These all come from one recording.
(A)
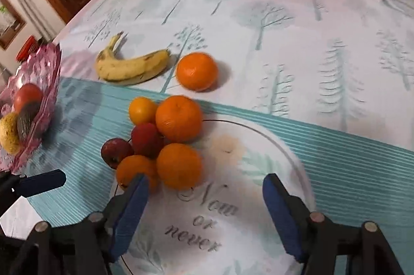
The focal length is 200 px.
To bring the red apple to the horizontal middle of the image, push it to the right.
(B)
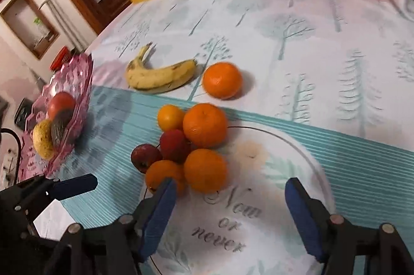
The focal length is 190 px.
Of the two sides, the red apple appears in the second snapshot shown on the left.
